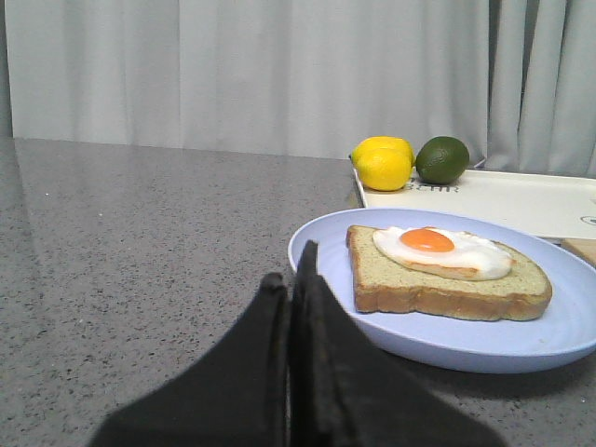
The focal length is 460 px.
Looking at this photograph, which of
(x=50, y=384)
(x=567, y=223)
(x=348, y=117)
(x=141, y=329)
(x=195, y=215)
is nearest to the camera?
(x=50, y=384)

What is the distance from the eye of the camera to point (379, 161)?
22.83 inches

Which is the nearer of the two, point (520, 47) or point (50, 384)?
point (50, 384)

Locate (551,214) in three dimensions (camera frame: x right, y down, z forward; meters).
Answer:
(0.301, 0.014, 0.547)

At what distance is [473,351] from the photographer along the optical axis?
0.235 meters

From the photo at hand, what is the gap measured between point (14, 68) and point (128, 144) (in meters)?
0.212

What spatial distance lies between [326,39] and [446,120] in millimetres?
241

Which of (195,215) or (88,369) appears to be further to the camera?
(195,215)

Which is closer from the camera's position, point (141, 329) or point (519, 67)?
point (141, 329)

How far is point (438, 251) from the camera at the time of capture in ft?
1.116

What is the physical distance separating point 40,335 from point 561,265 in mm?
371

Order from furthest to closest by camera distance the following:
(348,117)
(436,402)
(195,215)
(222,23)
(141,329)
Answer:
(348,117), (222,23), (195,215), (141,329), (436,402)

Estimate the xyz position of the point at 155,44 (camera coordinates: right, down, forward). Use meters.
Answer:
(-0.226, -0.250, 0.726)

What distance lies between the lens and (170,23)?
2.346ft

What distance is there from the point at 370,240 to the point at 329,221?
0.146 feet

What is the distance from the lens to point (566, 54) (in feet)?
2.399

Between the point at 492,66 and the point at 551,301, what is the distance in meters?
0.514

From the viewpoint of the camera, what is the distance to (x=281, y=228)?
18.27 inches

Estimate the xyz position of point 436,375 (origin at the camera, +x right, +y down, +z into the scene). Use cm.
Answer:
(7.8, 9.9, 26.2)

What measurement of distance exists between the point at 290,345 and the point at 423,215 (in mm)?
352

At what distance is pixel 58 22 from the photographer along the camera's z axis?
0.720 meters

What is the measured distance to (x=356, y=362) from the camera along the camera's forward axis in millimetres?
77

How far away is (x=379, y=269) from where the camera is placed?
32.9cm
